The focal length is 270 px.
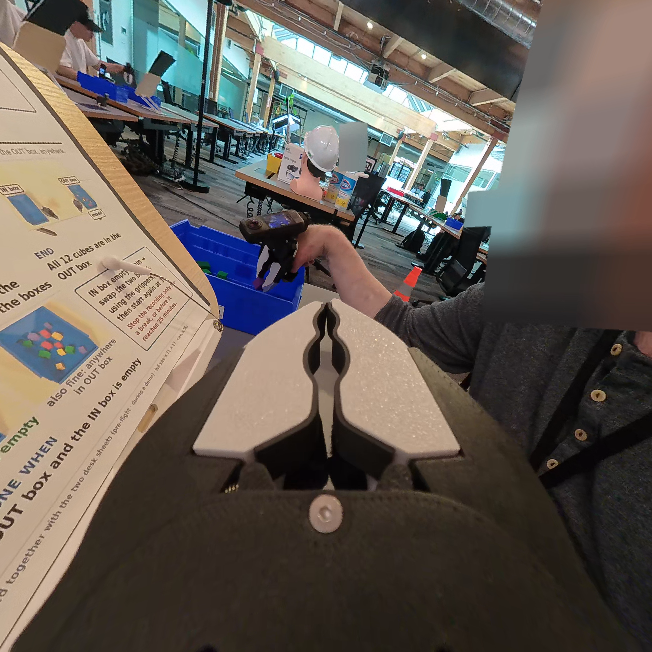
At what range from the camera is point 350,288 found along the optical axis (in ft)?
1.73

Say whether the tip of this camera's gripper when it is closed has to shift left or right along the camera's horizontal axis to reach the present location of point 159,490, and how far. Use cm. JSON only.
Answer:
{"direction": "left", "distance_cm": 3.5}

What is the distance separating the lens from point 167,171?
341.8 cm

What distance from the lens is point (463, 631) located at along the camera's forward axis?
3.7 centimetres

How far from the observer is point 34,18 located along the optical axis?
4.924 ft

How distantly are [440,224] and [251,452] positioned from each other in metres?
4.57

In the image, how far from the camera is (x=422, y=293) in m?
3.54

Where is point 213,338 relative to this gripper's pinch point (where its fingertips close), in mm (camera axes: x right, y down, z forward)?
(-96, 21, 89)

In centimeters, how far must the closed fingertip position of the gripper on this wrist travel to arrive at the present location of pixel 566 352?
33.6

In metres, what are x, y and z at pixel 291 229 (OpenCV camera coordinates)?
(-0.061, -0.171, 0.486)

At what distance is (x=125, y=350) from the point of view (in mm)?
173

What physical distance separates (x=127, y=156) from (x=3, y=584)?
4467mm

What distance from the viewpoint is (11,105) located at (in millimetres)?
164

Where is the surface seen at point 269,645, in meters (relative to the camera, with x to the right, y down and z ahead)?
(-0.008, 0.042, 0.036)

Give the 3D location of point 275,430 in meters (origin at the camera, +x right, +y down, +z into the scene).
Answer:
(-0.013, 0.026, 0.067)

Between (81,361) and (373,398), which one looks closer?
(373,398)

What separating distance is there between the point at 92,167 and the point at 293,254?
1.097 feet

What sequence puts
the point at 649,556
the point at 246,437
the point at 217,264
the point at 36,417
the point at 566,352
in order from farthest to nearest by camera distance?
the point at 217,264 > the point at 566,352 > the point at 649,556 > the point at 36,417 > the point at 246,437

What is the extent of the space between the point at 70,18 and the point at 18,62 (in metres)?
2.59

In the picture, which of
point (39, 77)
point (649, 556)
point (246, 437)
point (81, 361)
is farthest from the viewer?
point (649, 556)

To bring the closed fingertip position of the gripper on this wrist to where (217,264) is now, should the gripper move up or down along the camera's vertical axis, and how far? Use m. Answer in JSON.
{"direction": "up", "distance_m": 0.136}

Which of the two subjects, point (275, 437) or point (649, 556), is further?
point (649, 556)

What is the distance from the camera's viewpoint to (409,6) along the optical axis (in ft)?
9.72

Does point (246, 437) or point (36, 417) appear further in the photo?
point (36, 417)

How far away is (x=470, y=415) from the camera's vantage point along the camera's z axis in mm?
71

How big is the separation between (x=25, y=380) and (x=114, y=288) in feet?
0.26

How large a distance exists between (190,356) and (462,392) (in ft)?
0.64
